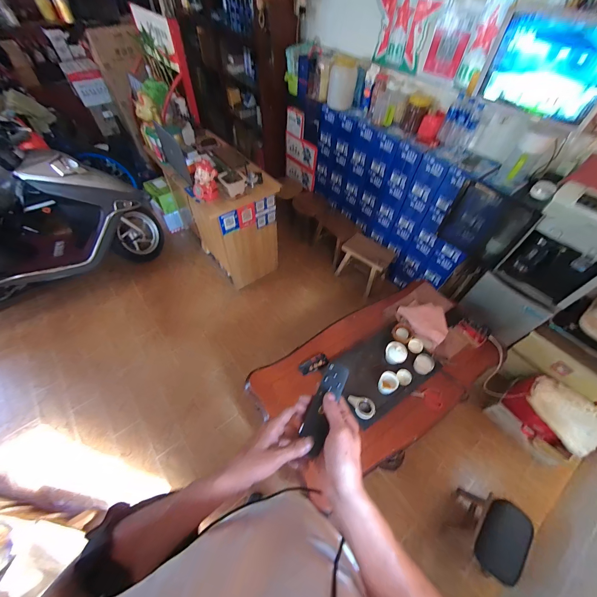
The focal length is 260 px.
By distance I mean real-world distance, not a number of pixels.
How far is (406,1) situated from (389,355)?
1863 millimetres

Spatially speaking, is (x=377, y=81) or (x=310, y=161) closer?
(x=377, y=81)

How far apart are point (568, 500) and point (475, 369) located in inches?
27.90

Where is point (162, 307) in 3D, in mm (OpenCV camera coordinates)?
(-1013, 66, 1963)

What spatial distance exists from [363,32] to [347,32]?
10.6 cm

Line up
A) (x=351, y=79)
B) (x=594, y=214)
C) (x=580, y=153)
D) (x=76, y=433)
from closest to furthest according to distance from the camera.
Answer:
(x=594, y=214) → (x=580, y=153) → (x=76, y=433) → (x=351, y=79)

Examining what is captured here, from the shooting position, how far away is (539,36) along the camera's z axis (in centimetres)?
109.5

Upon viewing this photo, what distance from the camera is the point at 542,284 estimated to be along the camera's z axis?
1.238m

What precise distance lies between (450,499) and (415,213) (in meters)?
1.578

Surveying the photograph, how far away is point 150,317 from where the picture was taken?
1.918 metres

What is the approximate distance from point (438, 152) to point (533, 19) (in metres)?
0.546

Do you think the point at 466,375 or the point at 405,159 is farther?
the point at 405,159

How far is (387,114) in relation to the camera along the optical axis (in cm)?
161.2

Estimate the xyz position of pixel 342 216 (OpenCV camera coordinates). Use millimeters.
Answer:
(379, -701, 2258)

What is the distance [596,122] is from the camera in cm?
110.7

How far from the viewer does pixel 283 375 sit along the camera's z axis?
47.61 inches

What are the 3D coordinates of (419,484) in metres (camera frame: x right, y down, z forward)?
(0.611, 0.941, 1.336)

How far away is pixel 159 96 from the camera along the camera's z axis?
5.691 ft

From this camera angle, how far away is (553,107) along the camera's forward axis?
1171 millimetres

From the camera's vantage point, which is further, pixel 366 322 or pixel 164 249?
pixel 164 249

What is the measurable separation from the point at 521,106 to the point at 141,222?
250.2cm

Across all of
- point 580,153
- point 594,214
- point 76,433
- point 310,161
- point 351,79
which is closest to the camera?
point 594,214

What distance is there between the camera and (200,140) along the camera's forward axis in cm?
188.4
